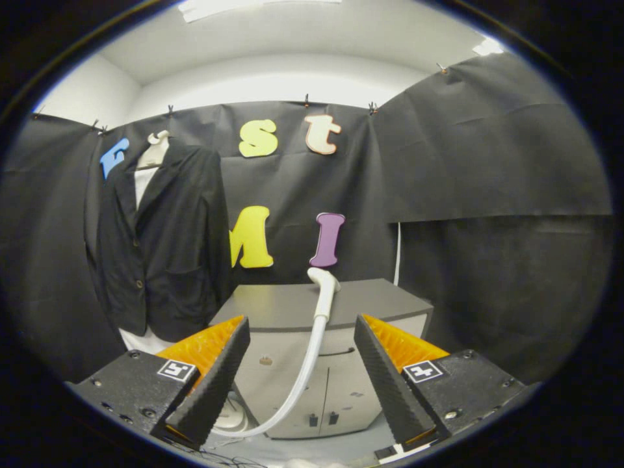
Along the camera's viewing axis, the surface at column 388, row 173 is 36.9 inches out.
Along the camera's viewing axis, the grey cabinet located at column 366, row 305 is 18.8 inches out.
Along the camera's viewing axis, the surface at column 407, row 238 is 36.2 inches out.
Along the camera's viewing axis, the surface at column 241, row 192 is 35.8 inches out.
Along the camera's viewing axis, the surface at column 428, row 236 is 30.9 inches out.
